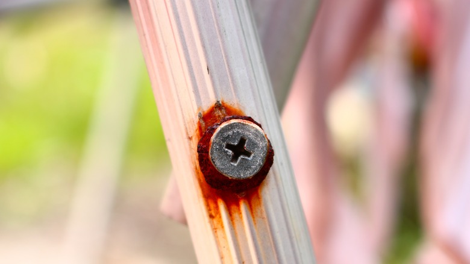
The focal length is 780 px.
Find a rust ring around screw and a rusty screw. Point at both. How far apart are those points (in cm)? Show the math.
Rust ring around screw: at (226, 179), depth ≈ 12.3 cm
Rusty screw: at (235, 154), depth ≈ 12.2 cm
Offset across the image ≈ 0.4 cm
Depth offset = 12.3 − 12.2 = 0.1 cm
Total distance = √(offset across the image² + depth offset²) = √(0.4² + 0.1²) = 0.4 cm
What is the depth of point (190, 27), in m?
0.125
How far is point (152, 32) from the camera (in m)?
0.128
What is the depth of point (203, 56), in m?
0.125
